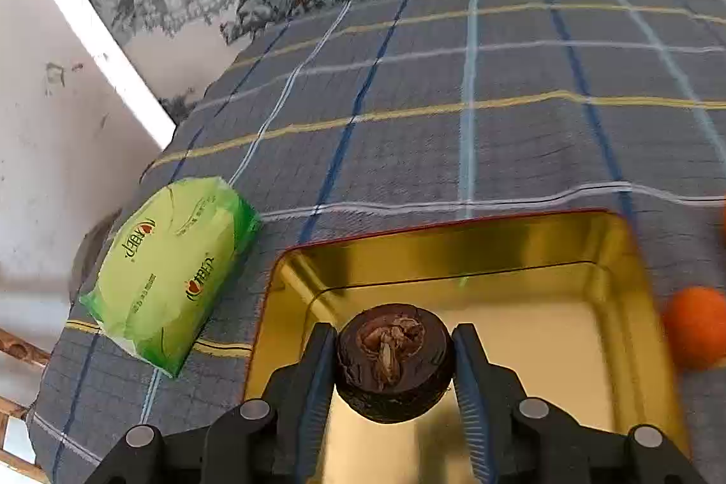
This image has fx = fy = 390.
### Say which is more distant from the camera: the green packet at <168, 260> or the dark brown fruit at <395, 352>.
the green packet

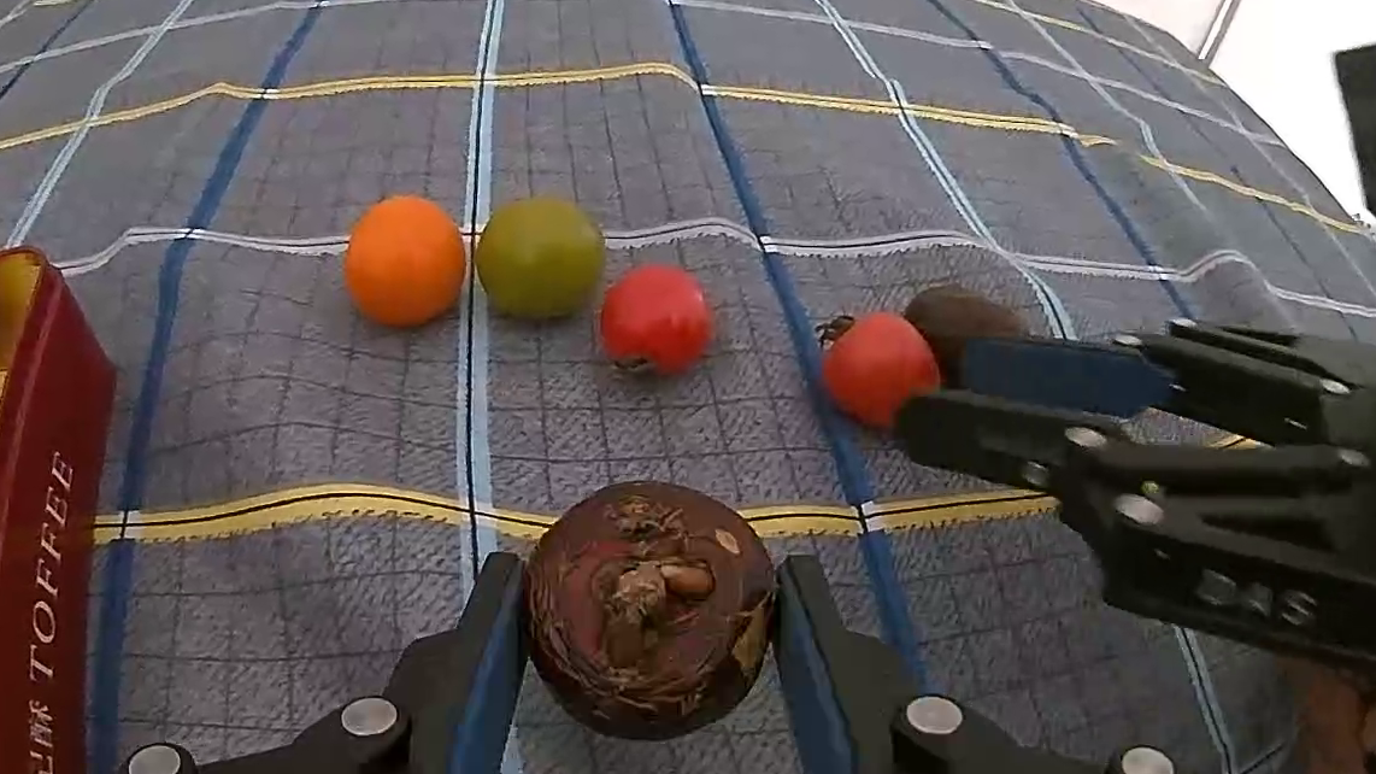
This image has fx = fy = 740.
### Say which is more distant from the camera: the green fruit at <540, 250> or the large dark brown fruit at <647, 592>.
the green fruit

